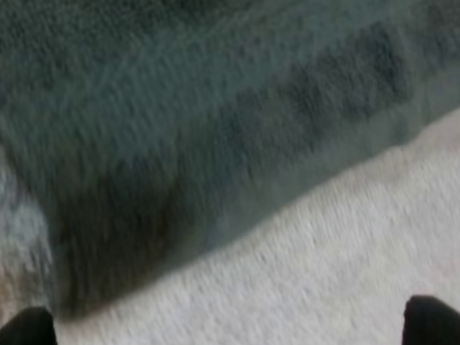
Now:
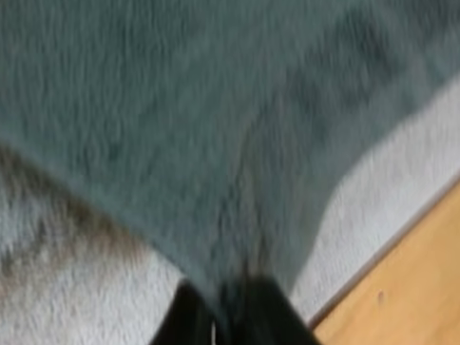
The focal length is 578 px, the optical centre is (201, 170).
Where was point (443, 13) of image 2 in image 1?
out of view
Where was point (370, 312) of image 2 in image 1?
out of view
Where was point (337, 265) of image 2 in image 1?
out of view
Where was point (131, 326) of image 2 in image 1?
out of view
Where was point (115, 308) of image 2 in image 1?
out of view
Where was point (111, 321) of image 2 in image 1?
out of view
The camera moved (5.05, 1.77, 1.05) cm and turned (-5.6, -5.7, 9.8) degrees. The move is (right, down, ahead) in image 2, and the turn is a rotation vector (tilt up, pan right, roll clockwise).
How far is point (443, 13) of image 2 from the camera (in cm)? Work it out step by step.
In image 1: out of view, so can't triangulate
Depth ≈ 17.2 cm
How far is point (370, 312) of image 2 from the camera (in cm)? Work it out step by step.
In image 1: out of view, so can't triangulate
Depth ≈ 25.6 cm
